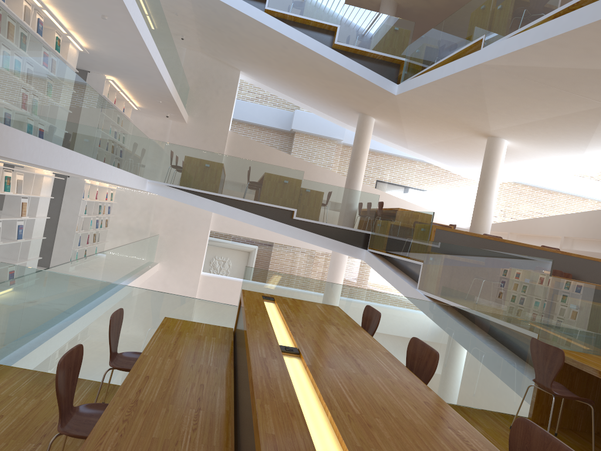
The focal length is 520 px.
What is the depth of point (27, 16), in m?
6.31
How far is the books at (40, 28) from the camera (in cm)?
674.6
